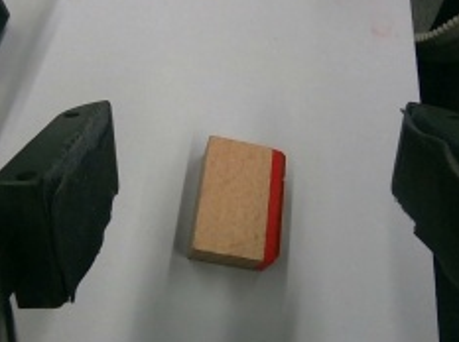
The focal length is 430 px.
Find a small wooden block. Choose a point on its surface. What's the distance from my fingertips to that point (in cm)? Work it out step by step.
Where the fingertips would meet: at (264, 155), depth ≈ 11.2 cm
Small wooden block: at (233, 201), depth ≈ 12.4 cm
Forward = object depth - fingertip depth = 12.4 - 11.2 = 1.2 cm
Right of the fingertips ≈ -0.8 cm
Down from the fingertips ≈ 1.4 cm
Total distance = √(forward² + right² + down²) = √(1.2² + (-0.8)² + 1.4²) = 2.0 cm
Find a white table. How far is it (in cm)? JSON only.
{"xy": [223, 8], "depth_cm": 17.7}
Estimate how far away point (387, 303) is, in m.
0.137
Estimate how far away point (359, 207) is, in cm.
15.0
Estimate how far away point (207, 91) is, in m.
0.158
